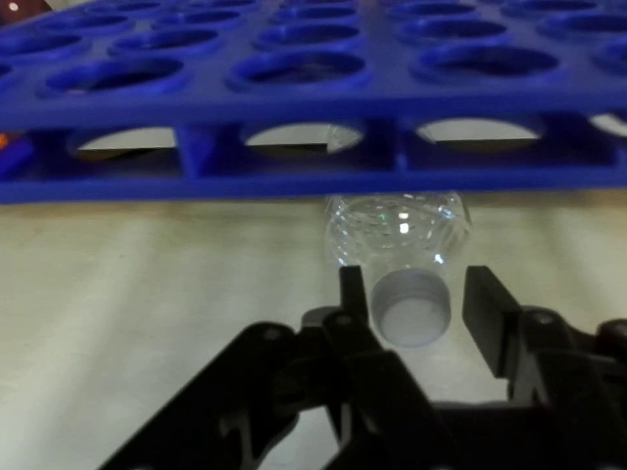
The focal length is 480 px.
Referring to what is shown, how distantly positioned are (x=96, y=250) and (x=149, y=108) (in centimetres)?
28.2

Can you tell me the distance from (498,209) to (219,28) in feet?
0.963

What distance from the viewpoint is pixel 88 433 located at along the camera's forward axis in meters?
0.220

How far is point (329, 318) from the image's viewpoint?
12.7 centimetres

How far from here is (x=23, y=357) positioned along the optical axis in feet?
0.842

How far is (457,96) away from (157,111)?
4.9 centimetres

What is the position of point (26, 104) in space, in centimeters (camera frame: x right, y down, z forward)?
(-4.9, -2.2, 8.4)

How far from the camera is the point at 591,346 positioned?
11.9 centimetres

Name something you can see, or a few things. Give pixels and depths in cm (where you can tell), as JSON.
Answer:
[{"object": "whitish cap", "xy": [412, 316], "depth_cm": 17.0}, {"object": "water bottle", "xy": [396, 228]}]

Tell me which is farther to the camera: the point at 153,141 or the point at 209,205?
the point at 209,205

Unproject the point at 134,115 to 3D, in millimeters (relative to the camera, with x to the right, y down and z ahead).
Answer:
(-29, -20, 80)

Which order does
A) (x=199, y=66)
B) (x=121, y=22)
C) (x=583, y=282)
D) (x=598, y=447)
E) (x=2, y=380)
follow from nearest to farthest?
(x=598, y=447)
(x=199, y=66)
(x=121, y=22)
(x=2, y=380)
(x=583, y=282)

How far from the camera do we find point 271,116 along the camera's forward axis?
0.261 ft

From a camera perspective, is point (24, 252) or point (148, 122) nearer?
point (148, 122)

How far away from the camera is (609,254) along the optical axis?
0.324 m

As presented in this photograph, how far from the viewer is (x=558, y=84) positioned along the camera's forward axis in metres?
0.079

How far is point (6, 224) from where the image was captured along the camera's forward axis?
359mm

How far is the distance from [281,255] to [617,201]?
276 mm
